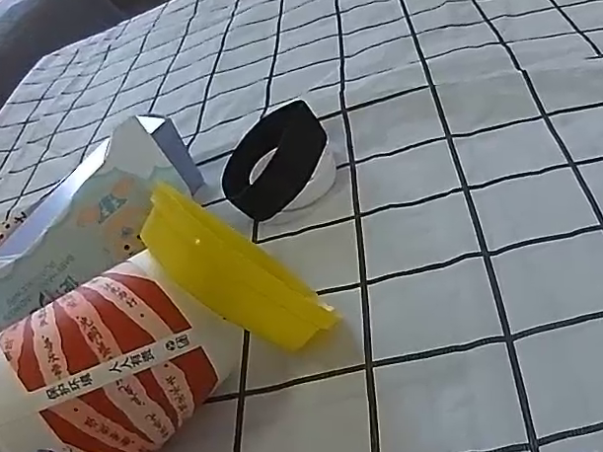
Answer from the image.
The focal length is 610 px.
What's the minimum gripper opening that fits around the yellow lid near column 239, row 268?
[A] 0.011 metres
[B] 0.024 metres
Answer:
[B] 0.024 metres
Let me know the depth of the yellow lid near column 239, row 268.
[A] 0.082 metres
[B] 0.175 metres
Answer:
[B] 0.175 metres
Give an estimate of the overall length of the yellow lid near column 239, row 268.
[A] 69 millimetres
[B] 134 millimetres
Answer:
[A] 69 millimetres
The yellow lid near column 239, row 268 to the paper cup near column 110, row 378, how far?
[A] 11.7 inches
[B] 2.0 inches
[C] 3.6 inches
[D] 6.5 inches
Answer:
[B] 2.0 inches
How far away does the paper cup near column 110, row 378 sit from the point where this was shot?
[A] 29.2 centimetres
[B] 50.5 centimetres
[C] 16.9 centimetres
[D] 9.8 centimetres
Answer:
[C] 16.9 centimetres
